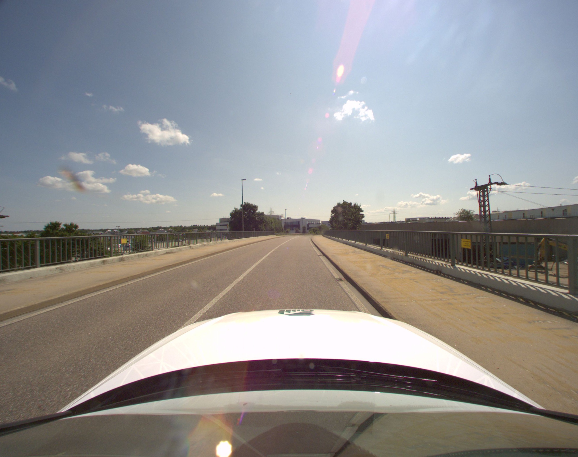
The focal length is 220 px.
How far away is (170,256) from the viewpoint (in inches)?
431

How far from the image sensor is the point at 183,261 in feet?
31.3

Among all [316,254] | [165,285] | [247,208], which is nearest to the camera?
[165,285]

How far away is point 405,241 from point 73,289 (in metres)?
9.93

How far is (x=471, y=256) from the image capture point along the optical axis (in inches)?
204

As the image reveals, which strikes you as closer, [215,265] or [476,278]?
[476,278]

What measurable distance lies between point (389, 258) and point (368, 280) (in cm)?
395

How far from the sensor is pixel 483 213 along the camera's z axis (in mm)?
18555

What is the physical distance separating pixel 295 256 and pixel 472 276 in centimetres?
795

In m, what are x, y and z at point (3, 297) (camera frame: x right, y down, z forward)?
(-5.94, 1.42, 4.44)

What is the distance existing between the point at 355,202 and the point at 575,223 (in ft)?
159

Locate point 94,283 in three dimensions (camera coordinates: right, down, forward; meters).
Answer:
(-5.15, 1.43, 5.61)

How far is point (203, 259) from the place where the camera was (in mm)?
10672

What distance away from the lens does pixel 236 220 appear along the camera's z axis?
159 ft

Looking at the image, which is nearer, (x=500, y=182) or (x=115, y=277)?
(x=115, y=277)

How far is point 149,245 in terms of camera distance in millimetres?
11358

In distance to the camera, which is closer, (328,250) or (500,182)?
(328,250)

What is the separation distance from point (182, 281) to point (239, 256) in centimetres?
584

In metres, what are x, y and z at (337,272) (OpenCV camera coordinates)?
(1.50, 1.51, 7.34)

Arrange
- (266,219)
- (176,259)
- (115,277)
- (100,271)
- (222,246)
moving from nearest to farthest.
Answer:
(115,277) → (100,271) → (176,259) → (222,246) → (266,219)

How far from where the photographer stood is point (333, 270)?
765 centimetres

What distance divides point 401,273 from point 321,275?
91.2 inches

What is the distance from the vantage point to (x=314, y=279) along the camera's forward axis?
6385 mm
